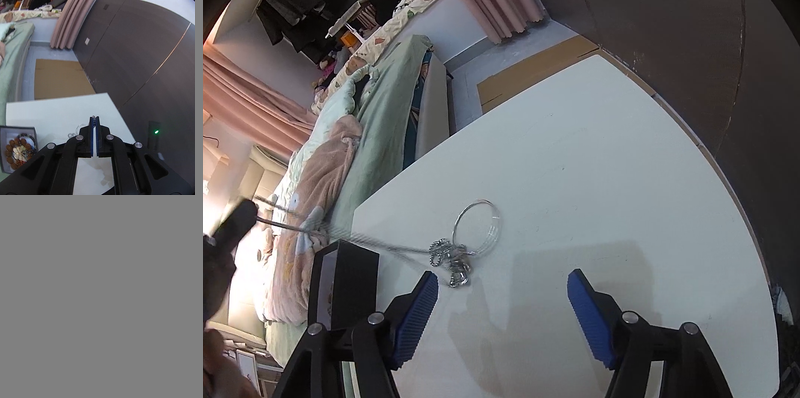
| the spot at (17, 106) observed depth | 21.1 centimetres |
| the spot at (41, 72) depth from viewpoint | 90.7 centimetres |
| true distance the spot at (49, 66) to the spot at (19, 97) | 70.4 centimetres |
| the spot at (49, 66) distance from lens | 103.6 centimetres |
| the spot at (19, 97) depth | 47.0 centimetres |
